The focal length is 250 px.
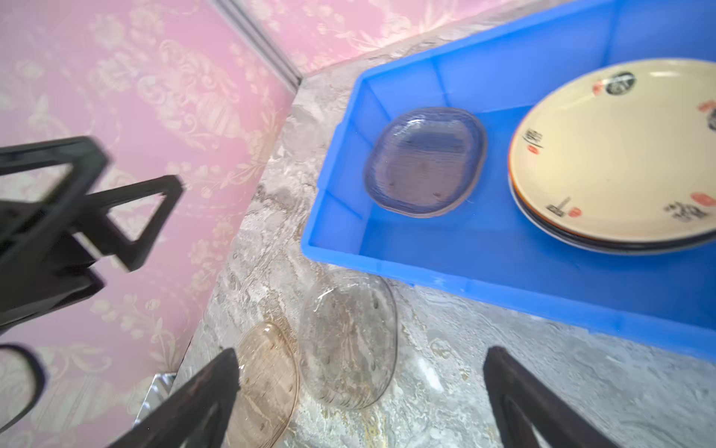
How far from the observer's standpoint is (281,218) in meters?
0.485

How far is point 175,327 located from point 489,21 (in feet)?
2.620

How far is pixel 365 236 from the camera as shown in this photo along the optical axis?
0.356 metres

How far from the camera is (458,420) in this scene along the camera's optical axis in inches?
9.07

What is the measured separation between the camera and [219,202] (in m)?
0.587

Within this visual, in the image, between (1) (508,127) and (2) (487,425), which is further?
(1) (508,127)

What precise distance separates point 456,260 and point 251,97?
23.82 inches

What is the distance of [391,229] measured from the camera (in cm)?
33.9

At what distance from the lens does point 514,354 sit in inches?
8.89

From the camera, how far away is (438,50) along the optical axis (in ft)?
0.916

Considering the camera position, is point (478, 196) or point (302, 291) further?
point (302, 291)

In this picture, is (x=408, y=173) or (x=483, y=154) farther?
(x=408, y=173)

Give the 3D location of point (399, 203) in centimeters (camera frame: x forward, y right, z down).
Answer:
(31.8, 5.3, -1.9)

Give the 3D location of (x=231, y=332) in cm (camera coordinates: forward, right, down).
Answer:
(44.0, -22.2, 18.4)

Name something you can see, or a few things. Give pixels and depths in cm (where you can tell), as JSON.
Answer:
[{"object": "grey clear plate", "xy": [348, 337]}, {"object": "amber plate", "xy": [267, 379], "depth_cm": 36.0}]

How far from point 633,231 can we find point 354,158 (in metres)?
0.272

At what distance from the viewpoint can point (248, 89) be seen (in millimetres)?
617

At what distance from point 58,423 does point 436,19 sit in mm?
918
